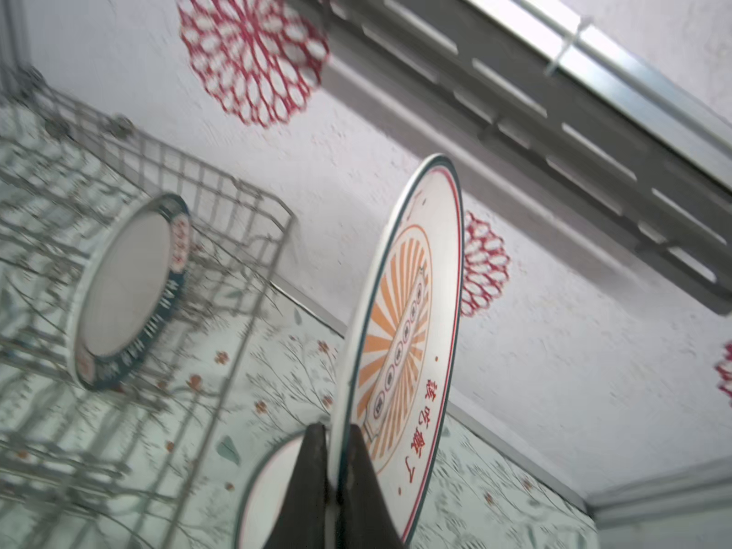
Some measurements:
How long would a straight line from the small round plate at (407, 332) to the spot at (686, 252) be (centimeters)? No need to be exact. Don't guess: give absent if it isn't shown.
24cm
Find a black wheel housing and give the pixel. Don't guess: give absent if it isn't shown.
absent
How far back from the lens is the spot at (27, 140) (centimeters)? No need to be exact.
40cm
